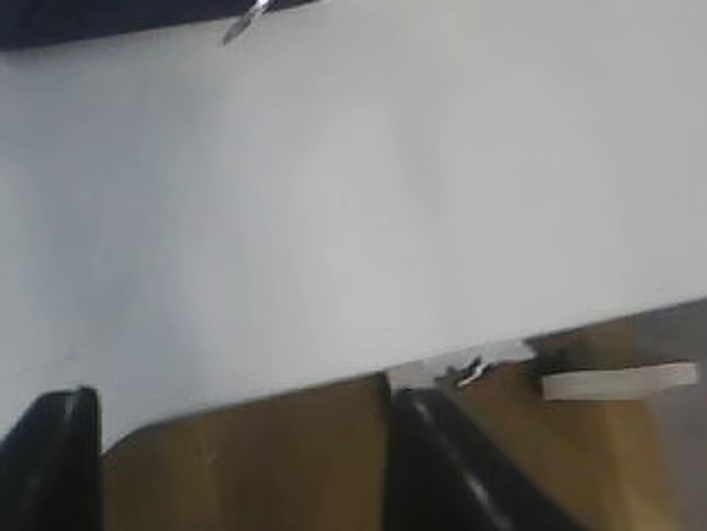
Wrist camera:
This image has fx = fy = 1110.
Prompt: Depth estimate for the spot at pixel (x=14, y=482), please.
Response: 9.3cm, roughly.

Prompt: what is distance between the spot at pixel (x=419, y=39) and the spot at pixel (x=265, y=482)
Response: Straight line: 68.7cm.

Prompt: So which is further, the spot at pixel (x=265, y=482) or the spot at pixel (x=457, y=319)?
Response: I'd go with the spot at pixel (x=265, y=482).

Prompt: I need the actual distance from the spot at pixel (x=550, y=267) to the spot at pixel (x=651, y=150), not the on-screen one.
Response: Somewhere around 6.7cm.

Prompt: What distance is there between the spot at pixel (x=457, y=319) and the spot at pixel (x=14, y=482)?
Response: roughly 24.8cm

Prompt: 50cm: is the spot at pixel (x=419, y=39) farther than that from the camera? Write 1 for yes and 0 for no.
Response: 0

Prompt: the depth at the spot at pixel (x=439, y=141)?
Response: Its depth is about 34.7cm.

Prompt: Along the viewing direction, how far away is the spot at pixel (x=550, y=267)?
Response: About 35.7cm.

